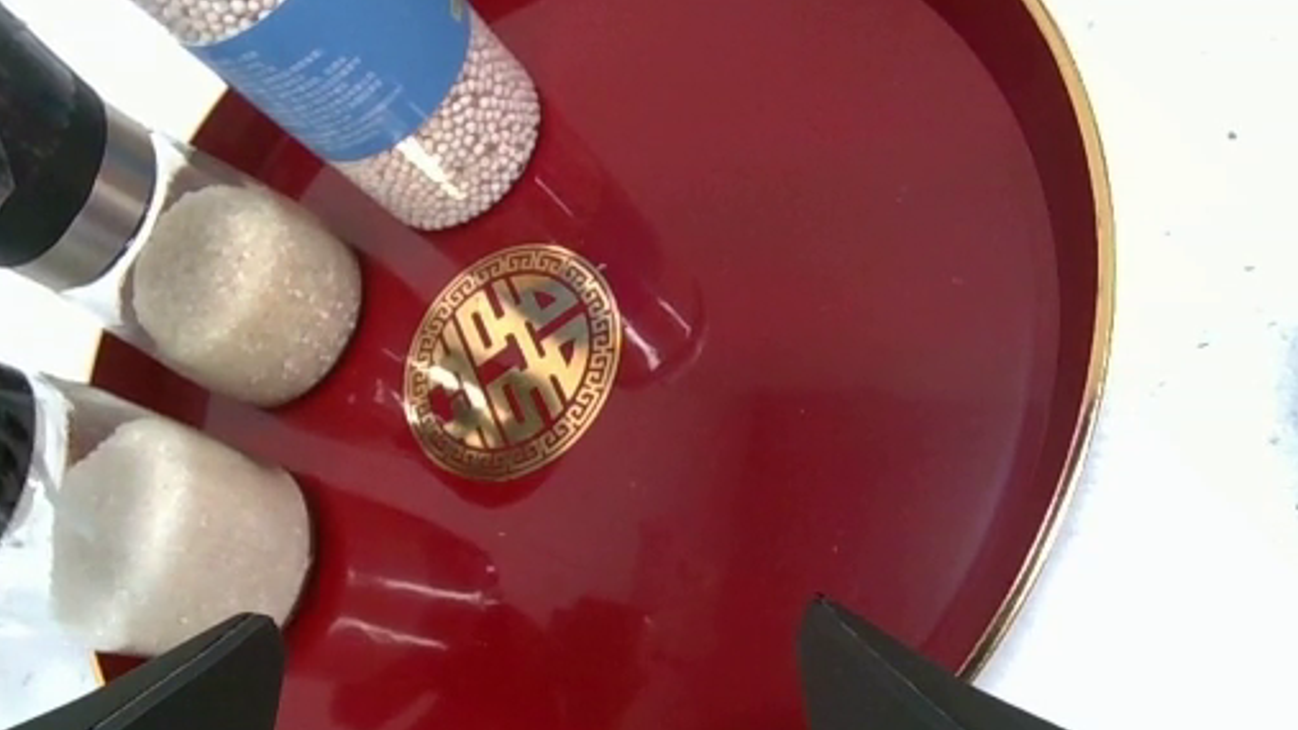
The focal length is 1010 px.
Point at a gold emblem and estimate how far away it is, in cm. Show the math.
Location: (510, 359)
Edge pixels: (443, 468), (582, 259)
Size in pixels = √((582 - 443)² + (468 - 259)²) = 251 px
Physical size ≈ 7.0 cm
Distance from the camera = focal length · physical size / size in pixels = 1010 · 7.0 / 251 = 28.2 cm
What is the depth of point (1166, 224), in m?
0.21
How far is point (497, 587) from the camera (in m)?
0.27
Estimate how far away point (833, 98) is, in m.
0.25
